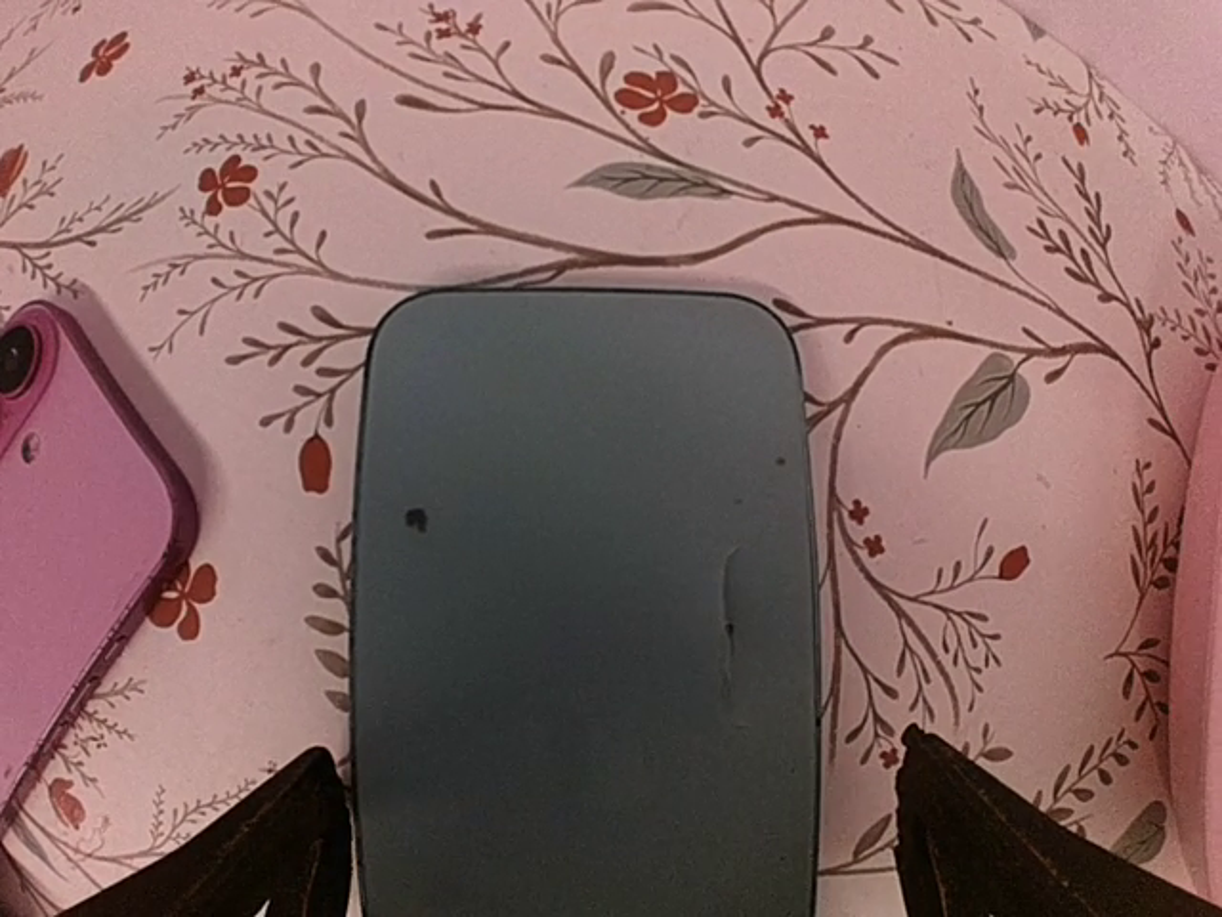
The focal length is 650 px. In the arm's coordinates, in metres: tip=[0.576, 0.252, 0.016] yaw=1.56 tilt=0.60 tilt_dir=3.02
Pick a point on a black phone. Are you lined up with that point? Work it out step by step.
Black phone: at (587, 635)
Spot straight below the gripper: (621, 788)
Gap right in the picture ≈ -0.004 m
Gap up in the picture ≈ 0.026 m
Picture right, in the arm's axes = (cos(yaw), sin(yaw)) = (cos(1.56), sin(1.56)) = (0.011, 1.000)
Picture up, in the arm's axes = (-sin(yaw), cos(yaw)) = (-1.000, 0.011)
Move = gap right × picture right + gap up × picture up = -0.004 × (0.011, 1.000) + 0.026 × (-1.000, 0.011) = (-0.026, -0.004) m
New position = tip + move = (0.576, 0.252) + (-0.026, -0.004) = (0.550, 0.248) m
Length of the move = √((-0.026)² + (-0.004)²) = 0.026 m
Lined up (within 0.02 m)? 0.026 ≥ 0.02, so no
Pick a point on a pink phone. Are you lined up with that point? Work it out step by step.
Pink phone: at (100, 526)
Spot straight below the gripper: (621, 788)
Gap right in the picture ≈ -0.092 m
Gap up in the picture ≈ 0.040 m
Picture right, in the arm's axes = (cos(yaw), sin(yaw)) = (cos(1.56), sin(1.56)) = (0.011, 1.000)
Picture up, in the arm's axes = (-sin(yaw), cos(yaw)) = (-1.000, 0.011)
Move = gap right × picture right + gap up × picture up = -0.092 × (0.011, 1.000) + 0.040 × (-1.000, 0.011) = (-0.041, -0.092) m
New position = tip + move = (0.576, 0.252) + (-0.041, -0.092) = (0.535, 0.160) m
Length of the move = √((-0.041)² + (-0.092)²) = 0.101 m
Lined up (within 0.02 m)? 0.101 ≥ 0.02, so no
